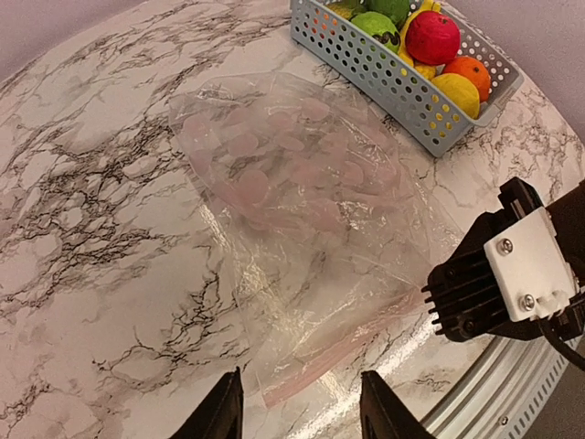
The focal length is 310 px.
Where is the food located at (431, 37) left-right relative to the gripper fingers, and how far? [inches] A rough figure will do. 7 inches to the right
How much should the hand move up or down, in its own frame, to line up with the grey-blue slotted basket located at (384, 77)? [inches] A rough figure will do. 4 inches up
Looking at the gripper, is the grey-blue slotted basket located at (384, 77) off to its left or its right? right
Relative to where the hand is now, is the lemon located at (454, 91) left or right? right
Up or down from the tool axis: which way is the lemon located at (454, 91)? up
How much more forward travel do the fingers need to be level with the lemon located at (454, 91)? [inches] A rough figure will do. roughly 11 inches
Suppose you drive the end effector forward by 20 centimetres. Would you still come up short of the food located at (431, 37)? yep
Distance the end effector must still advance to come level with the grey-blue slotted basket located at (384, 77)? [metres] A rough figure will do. roughly 0.30 metres
